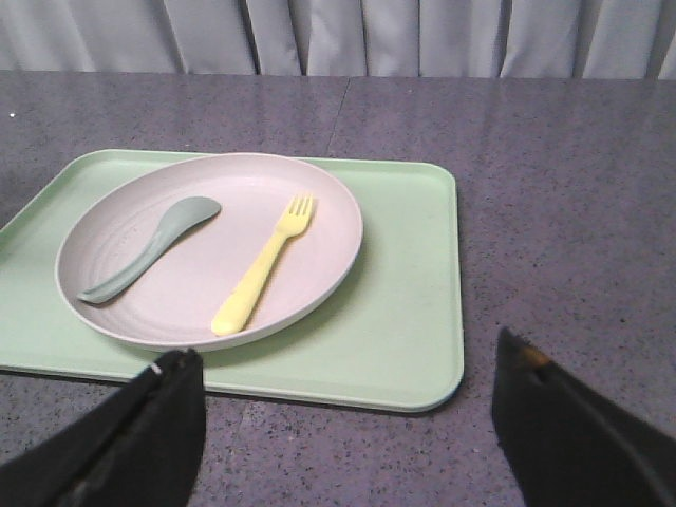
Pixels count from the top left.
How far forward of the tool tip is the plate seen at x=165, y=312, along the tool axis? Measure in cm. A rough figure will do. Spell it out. twenty-three centimetres
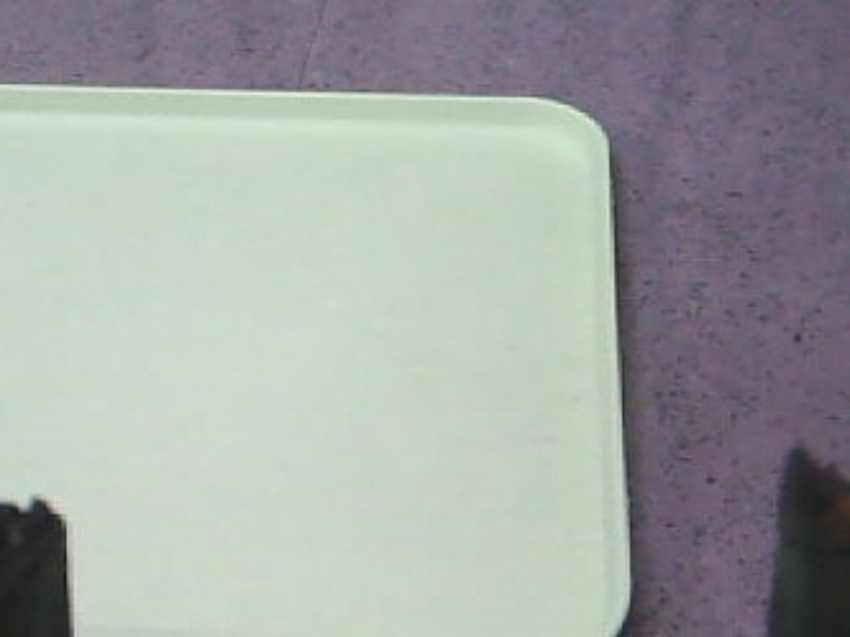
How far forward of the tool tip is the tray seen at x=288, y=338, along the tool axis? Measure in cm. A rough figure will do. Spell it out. twenty-seven centimetres
